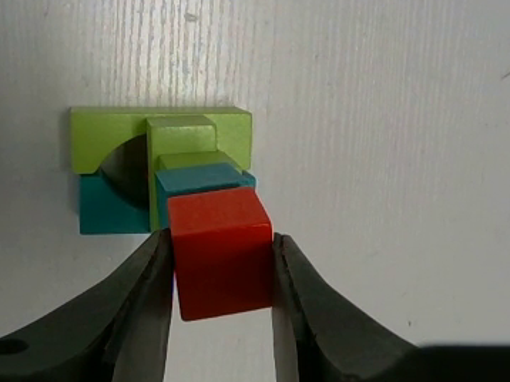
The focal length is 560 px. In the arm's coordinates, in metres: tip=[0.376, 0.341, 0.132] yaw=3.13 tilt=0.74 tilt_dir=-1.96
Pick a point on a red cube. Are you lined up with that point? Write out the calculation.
Red cube: pixel (221, 228)
Going straight down, the gripper lands at: (224, 245)
Offset right in the image ~ -0.004 m
Offset up in the image ~ 0.008 m
Image right, in the arm's axes = (cos(yaw), sin(yaw)) = (cos(3.13), sin(3.13)) = (-1.000, 0.012)
Image up, in the arm's axes = (-sin(yaw), cos(yaw)) = (-0.012, -1.000)
Move = offset right * image right + offset up * image up = -0.004 * (-1.000, 0.012) + 0.008 * (-0.012, -1.000) = (0.004, -0.008) m
New position = tip + move = (0.376, 0.341) + (0.004, -0.008) = (0.380, 0.333) m
Distance to move = sqrt(0.004**2 + (-0.008)**2) = 0.009 m
Lined up (within 0.02 m)? 0.009 < 0.02, so yes
